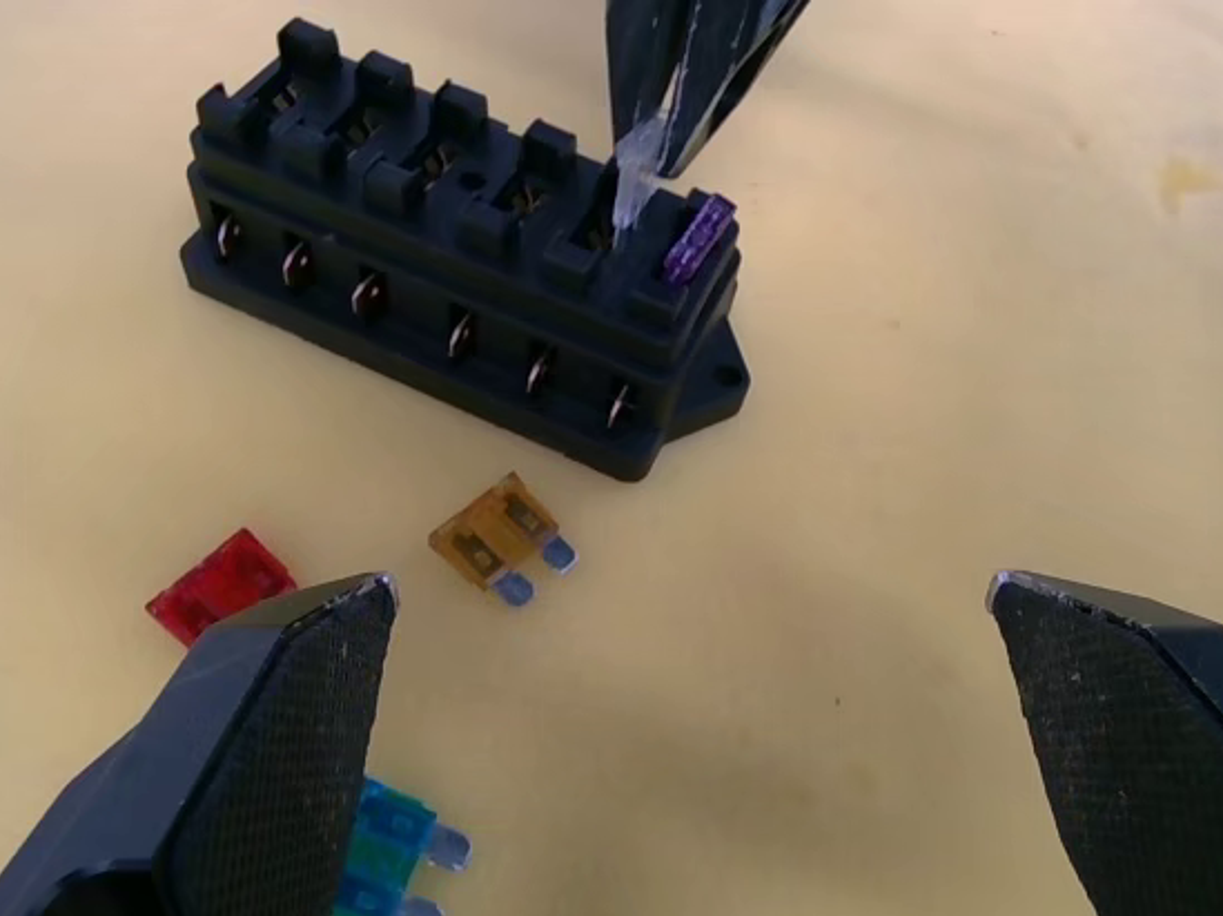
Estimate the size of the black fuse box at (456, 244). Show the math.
Real size ≈ 11.1 cm
Endpoints: (196, 128), (748, 375)
Apparent size = sqrt((748 - 196)^2 + (375 - 128)^2) = 605 px
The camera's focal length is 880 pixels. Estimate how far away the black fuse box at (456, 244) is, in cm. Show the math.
Depth = focal length * real size / apparent size = 880 * 11.1 / 605 = 16.1 cm
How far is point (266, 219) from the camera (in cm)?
15.9
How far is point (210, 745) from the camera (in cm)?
6.2
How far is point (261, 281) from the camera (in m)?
0.168
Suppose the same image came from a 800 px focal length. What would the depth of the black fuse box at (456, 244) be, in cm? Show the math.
Depth = focal length * real size / apparent size = 800 * 11.1 / 605 = 14.7 cm
